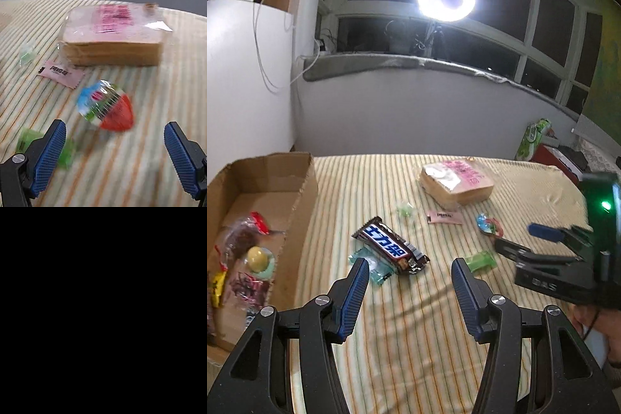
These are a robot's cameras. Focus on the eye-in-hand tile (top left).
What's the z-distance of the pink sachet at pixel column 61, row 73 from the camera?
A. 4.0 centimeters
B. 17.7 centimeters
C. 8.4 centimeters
B
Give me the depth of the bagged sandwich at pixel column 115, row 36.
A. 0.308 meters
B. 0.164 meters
B
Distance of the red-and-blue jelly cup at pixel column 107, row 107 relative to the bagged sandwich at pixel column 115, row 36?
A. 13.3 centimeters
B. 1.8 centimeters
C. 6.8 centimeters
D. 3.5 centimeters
C
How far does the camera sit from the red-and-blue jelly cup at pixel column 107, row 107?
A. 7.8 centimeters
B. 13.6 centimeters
B
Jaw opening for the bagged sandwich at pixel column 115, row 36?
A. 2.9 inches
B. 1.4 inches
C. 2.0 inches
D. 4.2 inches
D
